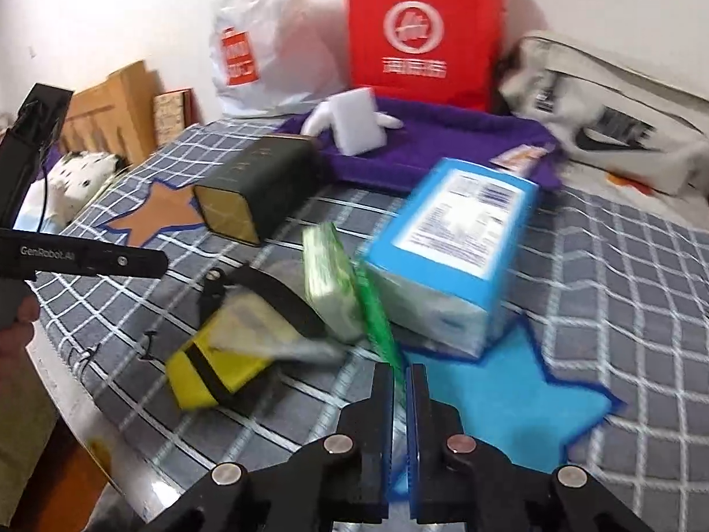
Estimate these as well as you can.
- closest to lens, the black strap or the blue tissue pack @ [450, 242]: the black strap
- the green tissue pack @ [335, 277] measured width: 34mm
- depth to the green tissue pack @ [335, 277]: 215mm
